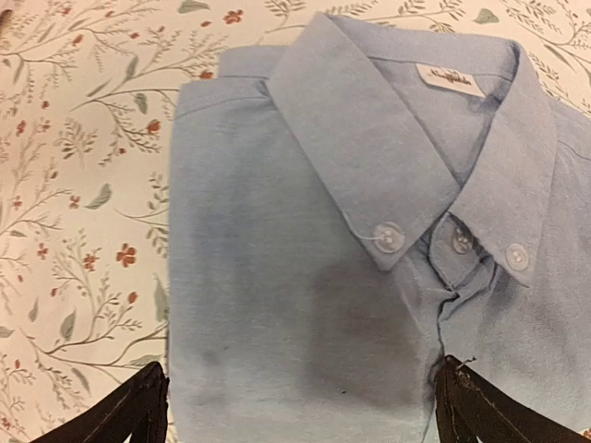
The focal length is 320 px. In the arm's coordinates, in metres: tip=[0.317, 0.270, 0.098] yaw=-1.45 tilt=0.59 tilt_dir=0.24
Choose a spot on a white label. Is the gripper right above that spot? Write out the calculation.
White label: pixel (450, 78)
Spot straight below the gripper: (306, 356)
Gap right in the picture ≈ 0.072 m
Gap up in the picture ≈ 0.121 m
Picture right, in the arm's axes = (cos(yaw), sin(yaw)) = (cos(-1.45), sin(-1.45)) = (0.121, -0.993)
Picture up, in the arm's axes = (-sin(yaw), cos(yaw)) = (0.993, 0.121)
Move = gap right × picture right + gap up × picture up = 0.072 × (0.121, -0.993) + 0.121 × (0.993, 0.121) = (0.129, -0.057) m
New position = tip + move = (0.317, 0.270) + (0.129, -0.057) = (0.446, 0.213) m
Length of the move = √(0.129² + (-0.057)²) = 0.141 m
Lined up (within 0.02 m)? 0.141 ≥ 0.02, so no
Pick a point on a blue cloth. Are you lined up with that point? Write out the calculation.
Blue cloth: pixel (376, 221)
Spot straight below the gripper: (306, 356)
Gap right in the picture ≈ 0.028 m
Gap up in the picture ≈ 0.053 m
Picture right, in the arm's axes = (cos(yaw), sin(yaw)) = (cos(-1.45), sin(-1.45)) = (0.121, -0.993)
Picture up, in the arm's axes = (-sin(yaw), cos(yaw)) = (0.993, 0.121)
Move = gap right × picture right + gap up × picture up = 0.028 × (0.121, -0.993) + 0.053 × (0.993, 0.121) = (0.056, -0.021) m
New position = tip + move = (0.317, 0.270) + (0.056, -0.021) = (0.373, 0.249) m
Length of the move = √(0.056² + (-0.021)²) = 0.060 m
Lined up (within 0.02 m)? 0.060 ≥ 0.02, so no
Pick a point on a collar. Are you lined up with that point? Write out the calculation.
Collar: pixel (355, 129)
Spot straight below the gripper: (306, 356)
Gap right in the picture ≈ 0.023 m
Gap up in the picture ≈ 0.090 m
Picture right, in the arm's axes = (cos(yaw), sin(yaw)) = (cos(-1.45), sin(-1.45)) = (0.121, -0.993)
Picture up, in the arm's axes = (-sin(yaw), cos(yaw)) = (0.993, 0.121)
Move = gap right × picture right + gap up × picture up = 0.023 × (0.121, -0.993) + 0.090 × (0.993, 0.121) = (0.092, -0.012) m
New position = tip + move = (0.317, 0.270) + (0.092, -0.012) = (0.409, 0.258) m
Length of the move = √(0.092² + (-0.012)²) = 0.093 m
Lined up (within 0.02 m)? 0.093 ≥ 0.02, so no
